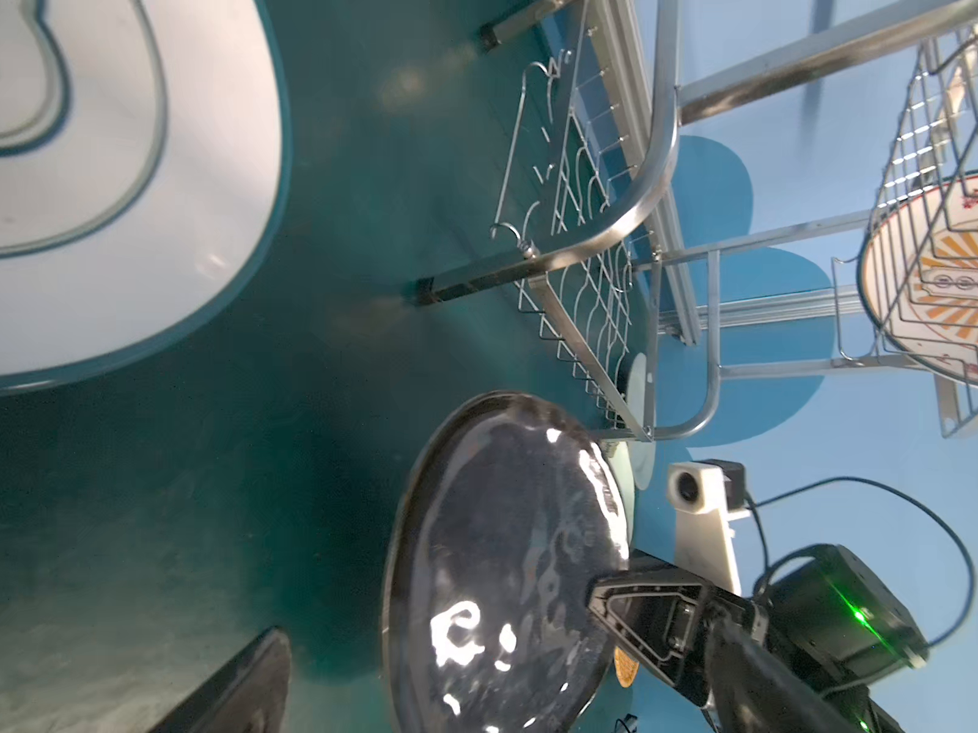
Q: Question for the scene: gripper goes 30 cm ahead in its facing direction — is the steel dish rack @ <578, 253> still beyond it? Write 1 for yes and 0 for no.
A: 0
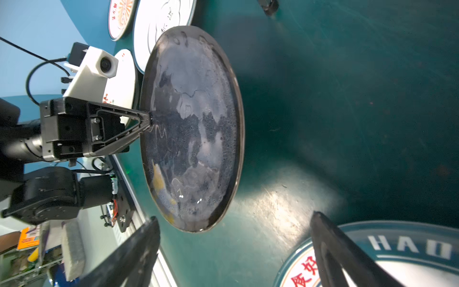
Q: Question for the scene: gripper goes 4 cm ahead in its facing direction — is the black plate @ <192, 146> still beyond it? Write 1 for yes and 0 for no.
A: 1
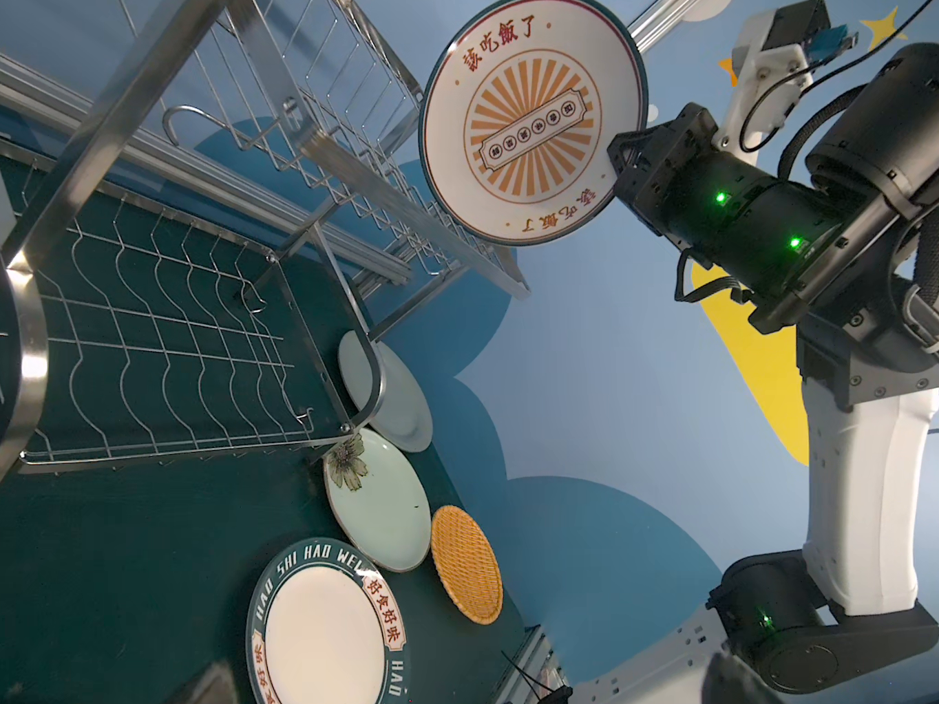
Q: Question for the scene: gripper goes 63 cm ahead in its facing direction — is the cream plate @ <535, 87> still beyond it? Write 1 for yes and 0 for no.
A: 0
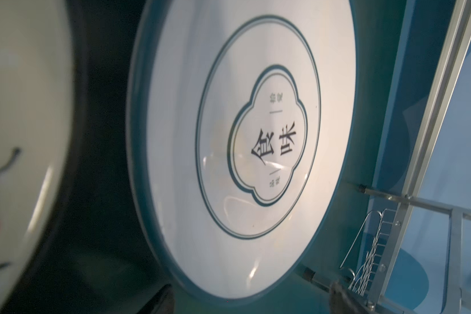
Q: Question for the scene: gripper goes 9.9 cm ahead in its facing direction — is the cream plate @ <241, 95> still beyond it? Write 1 for yes and 0 for no.
A: 0
